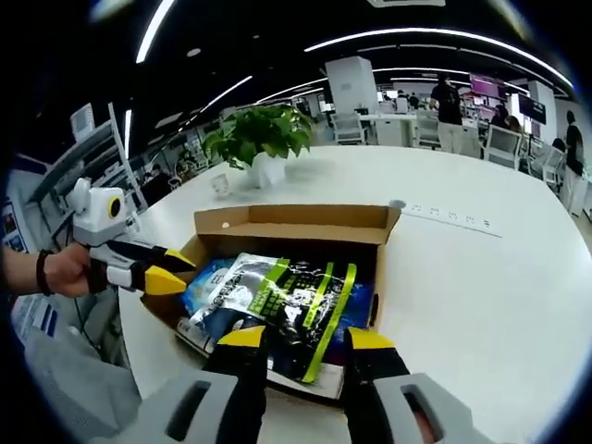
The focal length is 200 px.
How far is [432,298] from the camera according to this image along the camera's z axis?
207mm

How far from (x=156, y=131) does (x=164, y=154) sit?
825mm

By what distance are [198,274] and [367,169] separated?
0.584 meters

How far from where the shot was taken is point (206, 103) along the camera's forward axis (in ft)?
13.871

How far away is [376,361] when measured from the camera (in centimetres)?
6.5

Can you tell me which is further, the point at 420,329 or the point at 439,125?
the point at 439,125

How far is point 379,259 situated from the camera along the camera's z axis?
16.8cm

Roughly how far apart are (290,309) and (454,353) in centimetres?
19.0

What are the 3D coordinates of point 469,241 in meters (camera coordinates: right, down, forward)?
(0.291, 0.007, 0.256)

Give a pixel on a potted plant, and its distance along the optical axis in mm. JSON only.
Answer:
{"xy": [258, 135], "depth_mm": 527}

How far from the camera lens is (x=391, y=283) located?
0.805ft

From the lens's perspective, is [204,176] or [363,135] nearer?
[204,176]

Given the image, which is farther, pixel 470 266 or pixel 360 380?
pixel 470 266

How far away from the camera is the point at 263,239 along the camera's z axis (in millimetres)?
246

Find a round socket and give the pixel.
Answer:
[396, 203]

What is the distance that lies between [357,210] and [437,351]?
0.259 meters

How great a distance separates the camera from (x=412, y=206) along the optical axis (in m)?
0.379

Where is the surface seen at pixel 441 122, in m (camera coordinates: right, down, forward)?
(1.756, -1.485, 1.724)

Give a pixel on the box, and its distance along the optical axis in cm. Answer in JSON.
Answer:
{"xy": [296, 222], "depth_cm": 38.8}

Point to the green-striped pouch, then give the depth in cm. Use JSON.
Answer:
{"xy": [296, 290], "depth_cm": 18.3}

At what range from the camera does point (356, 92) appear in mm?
3925
